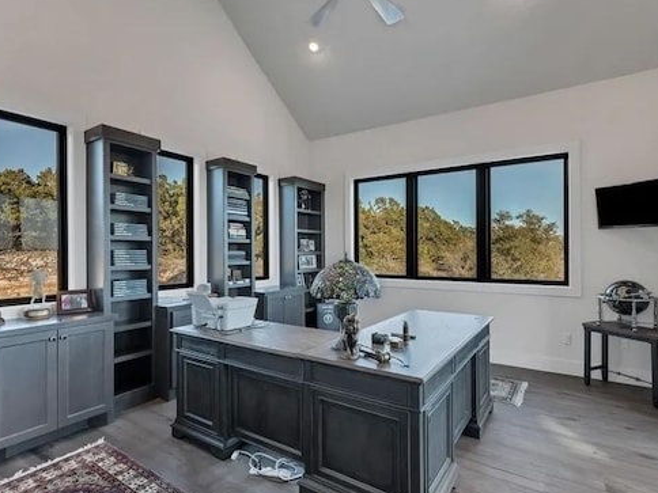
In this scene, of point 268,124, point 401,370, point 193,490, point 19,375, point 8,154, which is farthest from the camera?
point 268,124

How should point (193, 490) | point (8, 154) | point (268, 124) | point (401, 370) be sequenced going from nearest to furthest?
point (401, 370) < point (193, 490) < point (8, 154) < point (268, 124)

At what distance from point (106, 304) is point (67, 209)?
0.93 metres

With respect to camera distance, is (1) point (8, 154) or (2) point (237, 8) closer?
(1) point (8, 154)

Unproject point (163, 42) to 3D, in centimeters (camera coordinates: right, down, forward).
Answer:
(-175, -215, 429)

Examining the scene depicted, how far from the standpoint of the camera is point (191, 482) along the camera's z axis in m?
2.34

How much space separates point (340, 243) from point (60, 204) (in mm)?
3691

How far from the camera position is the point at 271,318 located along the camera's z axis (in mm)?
5007

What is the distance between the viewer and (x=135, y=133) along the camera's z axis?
3.62 meters

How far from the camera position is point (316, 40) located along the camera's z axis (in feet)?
15.9

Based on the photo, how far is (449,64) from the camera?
4578 millimetres

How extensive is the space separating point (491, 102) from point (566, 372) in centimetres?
323

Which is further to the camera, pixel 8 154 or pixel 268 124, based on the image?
pixel 268 124

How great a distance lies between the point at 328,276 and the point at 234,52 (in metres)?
4.07

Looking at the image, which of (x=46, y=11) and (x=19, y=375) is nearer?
(x=19, y=375)

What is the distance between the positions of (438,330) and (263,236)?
11.5 ft

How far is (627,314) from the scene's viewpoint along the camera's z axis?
12.8 ft

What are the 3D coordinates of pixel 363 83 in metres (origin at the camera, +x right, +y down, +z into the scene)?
(0.45, -2.09, 5.18)

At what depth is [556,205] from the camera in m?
4.57

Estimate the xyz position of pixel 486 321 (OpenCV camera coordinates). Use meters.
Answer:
(1.21, 0.58, 3.04)

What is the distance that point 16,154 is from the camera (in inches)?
130

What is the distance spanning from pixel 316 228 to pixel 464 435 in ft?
13.2

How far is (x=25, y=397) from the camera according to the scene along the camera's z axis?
2.71 metres
